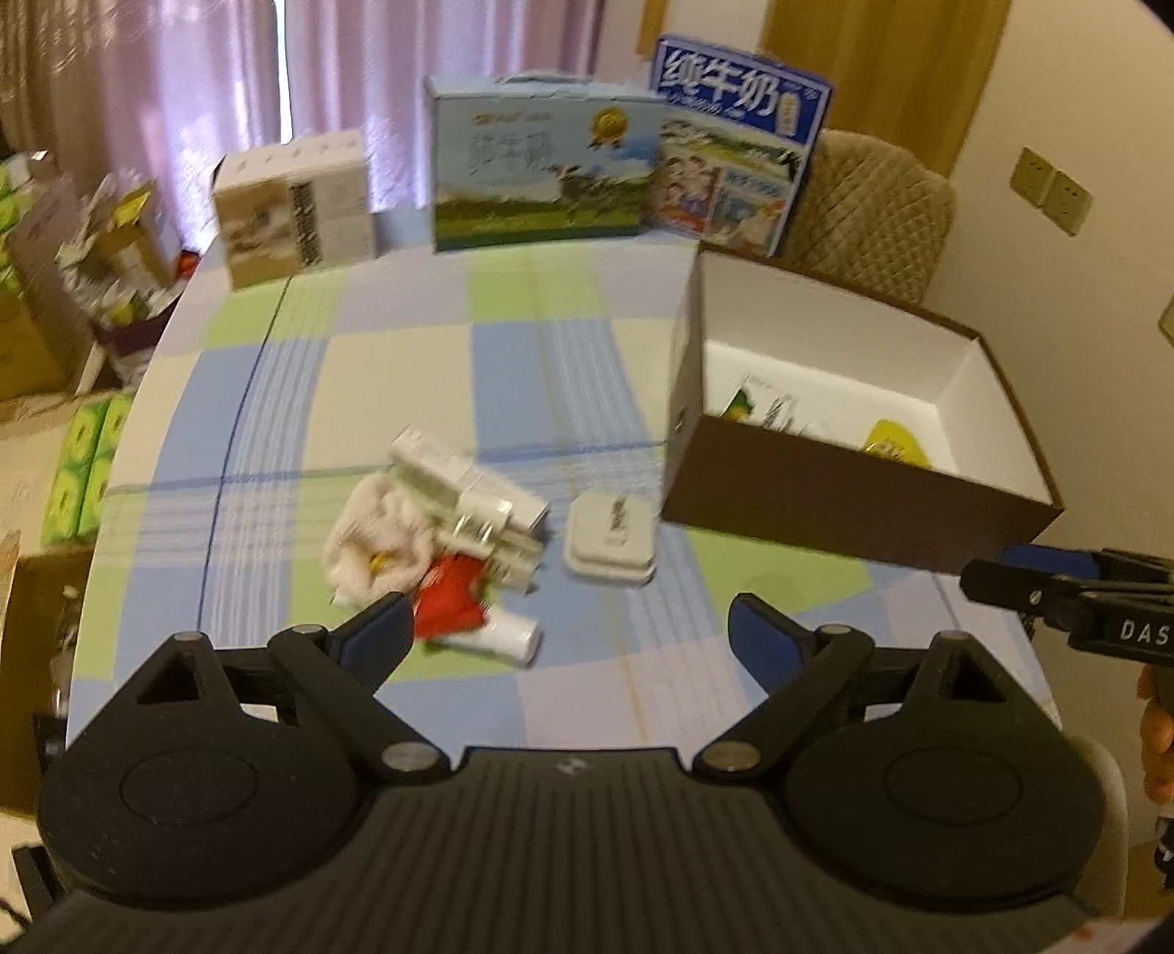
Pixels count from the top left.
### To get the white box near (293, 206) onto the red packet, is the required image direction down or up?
down

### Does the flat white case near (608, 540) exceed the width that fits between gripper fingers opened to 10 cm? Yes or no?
no

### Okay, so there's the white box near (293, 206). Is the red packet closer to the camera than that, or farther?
closer

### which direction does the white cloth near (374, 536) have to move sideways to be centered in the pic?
right

